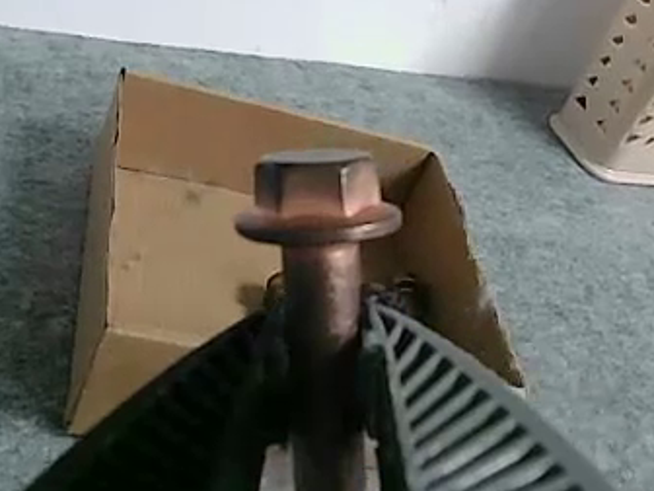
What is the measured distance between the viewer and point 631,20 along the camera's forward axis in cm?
55.6

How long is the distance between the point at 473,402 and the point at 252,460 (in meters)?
0.028

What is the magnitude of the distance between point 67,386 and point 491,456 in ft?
0.808

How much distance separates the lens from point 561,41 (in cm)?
64.1

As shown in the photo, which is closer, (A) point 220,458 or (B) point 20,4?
(A) point 220,458

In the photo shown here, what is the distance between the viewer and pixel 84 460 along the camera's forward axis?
0.098 m

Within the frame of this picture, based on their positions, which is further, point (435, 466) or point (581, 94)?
point (581, 94)

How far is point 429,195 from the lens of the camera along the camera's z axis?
417 millimetres

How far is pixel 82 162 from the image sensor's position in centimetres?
40.1

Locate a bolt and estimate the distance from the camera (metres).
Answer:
[318, 201], 0.108 metres

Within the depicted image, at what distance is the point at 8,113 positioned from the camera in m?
0.406

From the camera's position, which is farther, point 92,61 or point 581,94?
point 581,94

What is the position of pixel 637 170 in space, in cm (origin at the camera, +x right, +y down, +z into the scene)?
(21.1, -5.1, 58.9)

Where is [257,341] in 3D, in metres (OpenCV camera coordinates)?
(-0.009, 0.013, 0.119)

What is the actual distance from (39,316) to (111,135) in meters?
0.075

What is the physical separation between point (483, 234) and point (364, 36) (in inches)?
6.46

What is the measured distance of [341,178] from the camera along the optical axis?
109 mm

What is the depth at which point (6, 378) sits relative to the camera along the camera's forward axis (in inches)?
12.04
